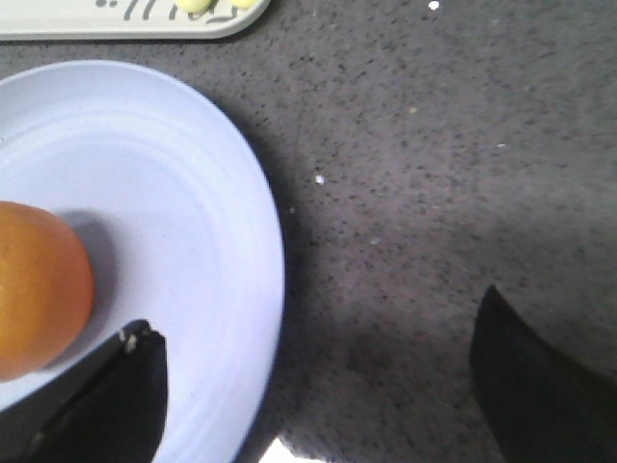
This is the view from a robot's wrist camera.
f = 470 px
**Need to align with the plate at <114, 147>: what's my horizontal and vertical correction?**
4.1 in left and 0.7 in up

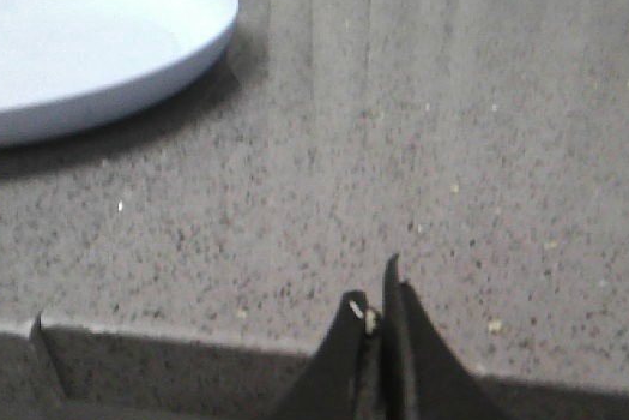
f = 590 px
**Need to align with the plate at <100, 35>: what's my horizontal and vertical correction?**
6.6 in left and 0.9 in up

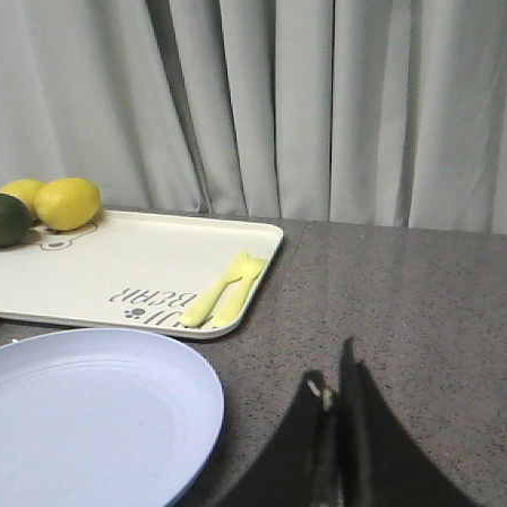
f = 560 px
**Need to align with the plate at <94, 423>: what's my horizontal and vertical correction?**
7.0 in left and 7.5 in down

